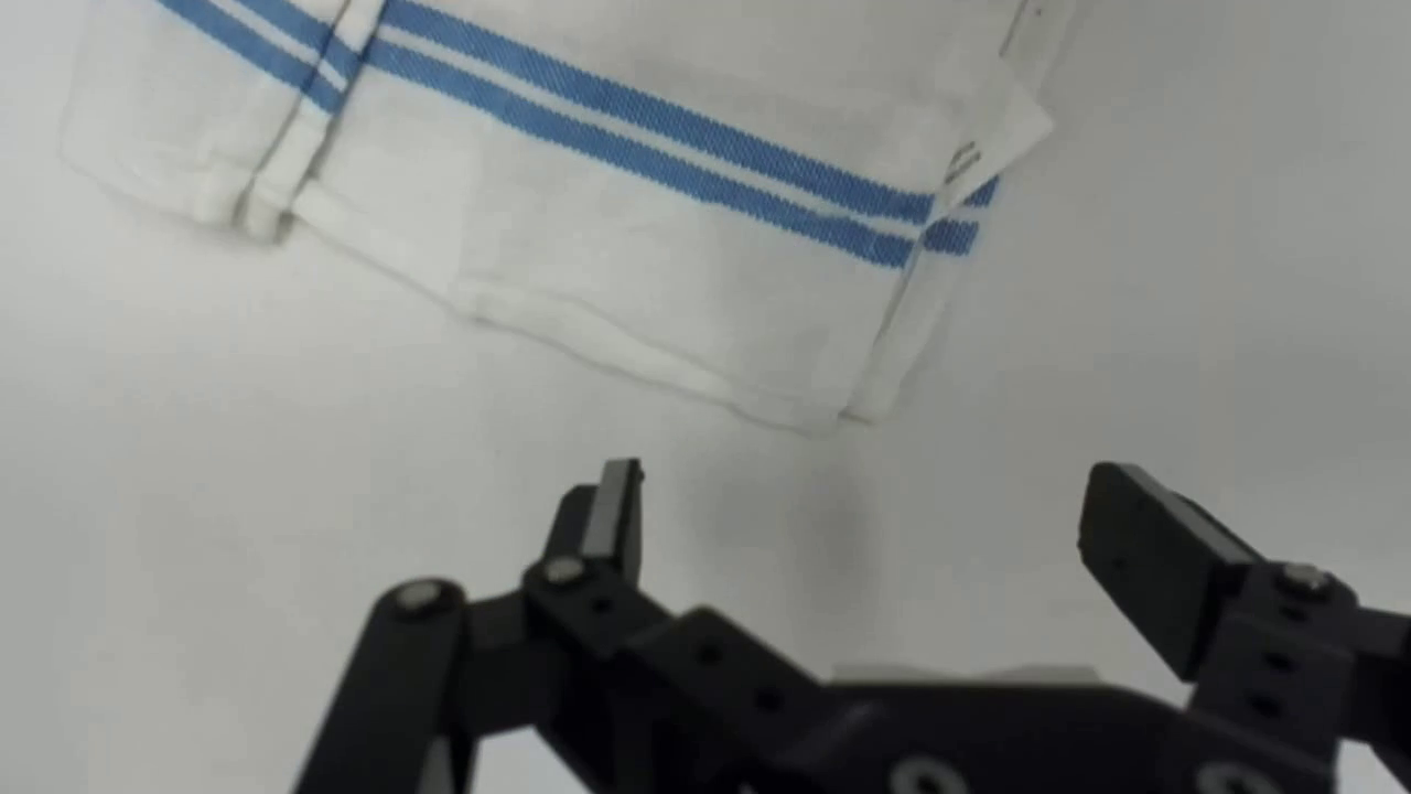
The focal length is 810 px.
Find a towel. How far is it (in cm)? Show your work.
Position in the image: (594, 210)
Endpoints: (176, 216), (981, 216)
Size in pixels = 981 − 176 = 805 px
Real size ≈ 26.6 cm
Distance = focal length × real size / size in pixels = 810 × 26.6 / 805 = 26.8 cm
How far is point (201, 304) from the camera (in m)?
0.32
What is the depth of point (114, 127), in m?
0.27
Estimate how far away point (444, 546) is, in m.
0.32
